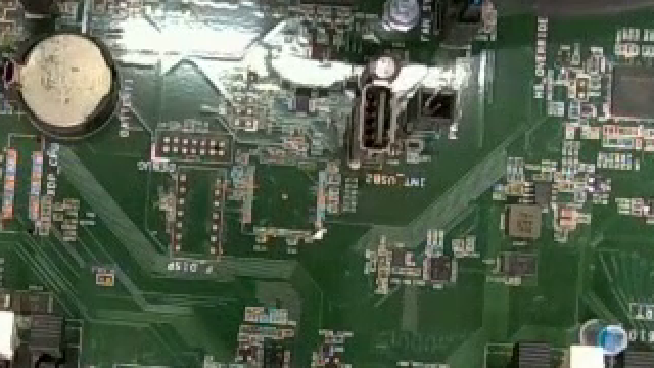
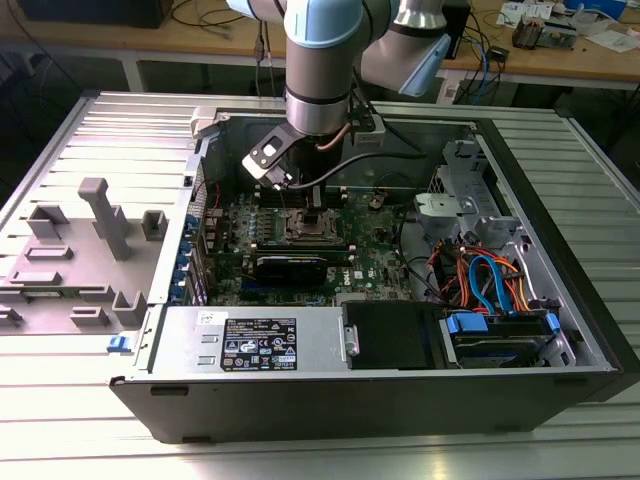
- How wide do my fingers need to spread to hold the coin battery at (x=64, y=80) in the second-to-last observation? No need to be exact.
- 0.02m
